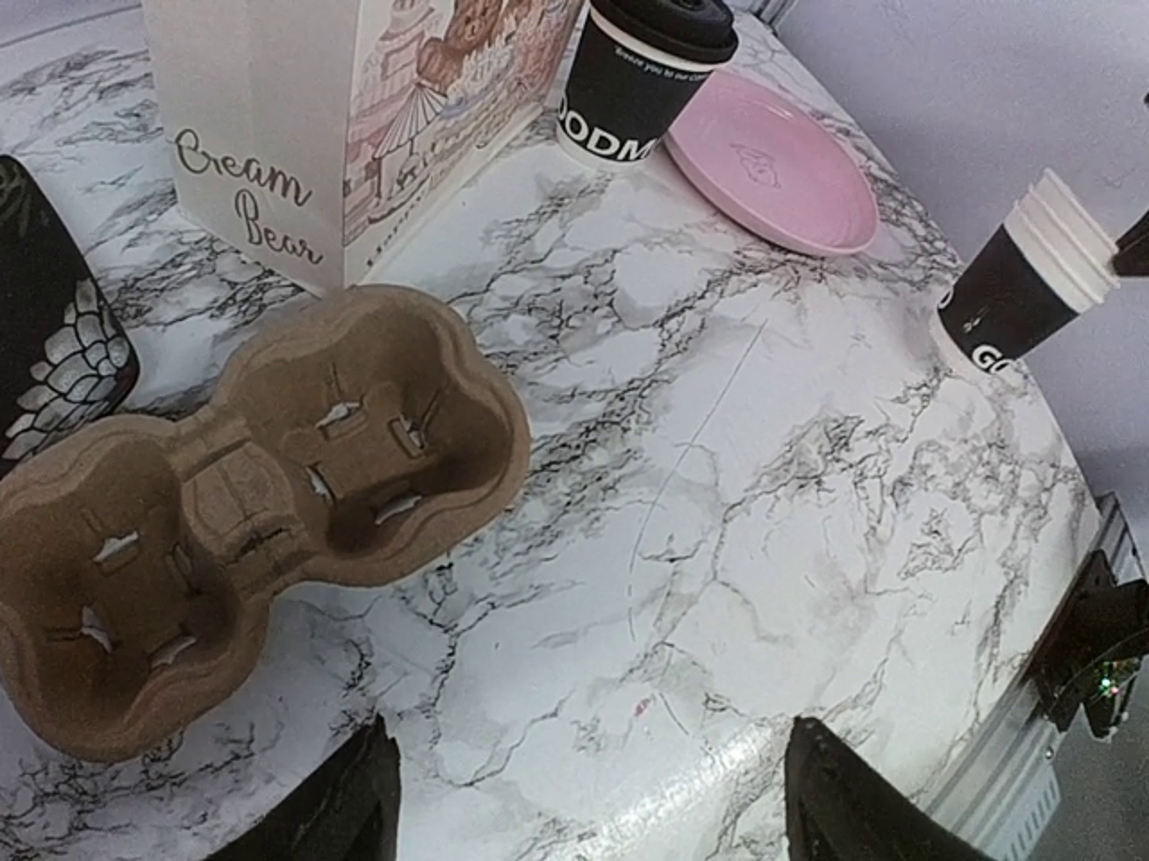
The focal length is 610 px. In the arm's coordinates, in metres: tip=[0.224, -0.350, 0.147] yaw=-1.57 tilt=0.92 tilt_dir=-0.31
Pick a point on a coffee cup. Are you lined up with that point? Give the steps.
Coffee cup: at (1038, 273)
Spot straight below the gripper: (459, 724)
Error right in the picture ≈ 0.299 m
Error up in the picture ≈ 0.220 m
Picture right, in the arm's axes = (cos(yaw), sin(yaw)) = (cos(-1.57), sin(-1.57)) = (0.001, -1.000)
Picture up, in the arm's axes = (-sin(yaw), cos(yaw)) = (1.000, 0.001)
Move = error right × picture right + error up × picture up = 0.299 × (0.001, -1.000) + 0.220 × (1.000, 0.001) = (0.220, -0.299) m
New position = tip + move = (0.224, -0.350) + (0.220, -0.299) = (0.444, -0.649) m
Length of the move = √(0.220² + (-0.299)²) = 0.371 m
Lined up (within 0.02 m)? 0.371 ≥ 0.02, so no
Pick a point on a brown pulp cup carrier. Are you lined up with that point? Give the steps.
Brown pulp cup carrier: at (361, 438)
Spot straight below the gripper: (459, 724)
Error right in the picture ≈ -0.047 m
Error up in the picture ≈ 0.112 m
Picture right, in the arm's axes = (cos(yaw), sin(yaw)) = (cos(-1.57), sin(-1.57)) = (0.001, -1.000)
Picture up, in the arm's axes = (-sin(yaw), cos(yaw)) = (1.000, 0.001)
Move = error right × picture right + error up × picture up = -0.047 × (0.001, -1.000) + 0.112 × (1.000, 0.001) = (0.112, 0.047) m
New position = tip + move = (0.224, -0.350) + (0.112, 0.047) = (0.336, -0.303) m
Length of the move = √(0.112² + 0.047²) = 0.121 m
Lined up (within 0.02 m)? 0.121 ≥ 0.02, so no
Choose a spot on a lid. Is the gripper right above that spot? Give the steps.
Lid: at (684, 27)
Spot straight below the gripper: (459, 724)
Error right in the picture ≈ 0.064 m
Error up in the picture ≈ 0.311 m
Picture right, in the arm's axes = (cos(yaw), sin(yaw)) = (cos(-1.57), sin(-1.57)) = (0.001, -1.000)
Picture up, in the arm's axes = (-sin(yaw), cos(yaw)) = (1.000, 0.001)
Move = error right × picture right + error up × picture up = 0.064 × (0.001, -1.000) + 0.311 × (1.000, 0.001) = (0.311, -0.064) m
New position = tip + move = (0.224, -0.350) + (0.311, -0.064) = (0.535, -0.414) m
Length of the move = √(0.311² + (-0.064)²) = 0.318 m
Lined up (within 0.02 m)? 0.318 ≥ 0.02, so no
